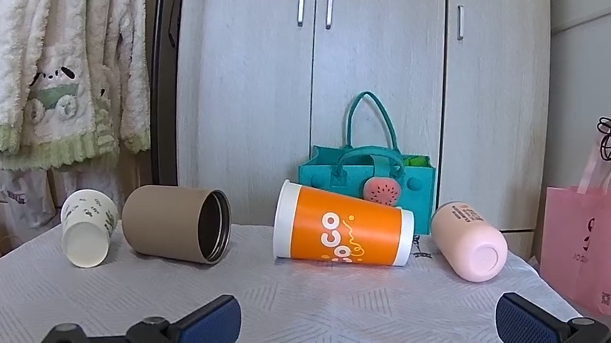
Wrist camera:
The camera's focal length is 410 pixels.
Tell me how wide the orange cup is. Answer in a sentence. To fit around the orange cup, the fingers should spread 0.065 m.
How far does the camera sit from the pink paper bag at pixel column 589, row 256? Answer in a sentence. The pink paper bag at pixel column 589, row 256 sits 0.819 m from the camera.
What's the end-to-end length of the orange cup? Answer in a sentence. From one end to the other, the orange cup is roughly 0.136 m.
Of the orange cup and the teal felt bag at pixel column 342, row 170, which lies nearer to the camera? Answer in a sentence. Of the orange cup and the teal felt bag at pixel column 342, row 170, the lower depth value goes to the orange cup.
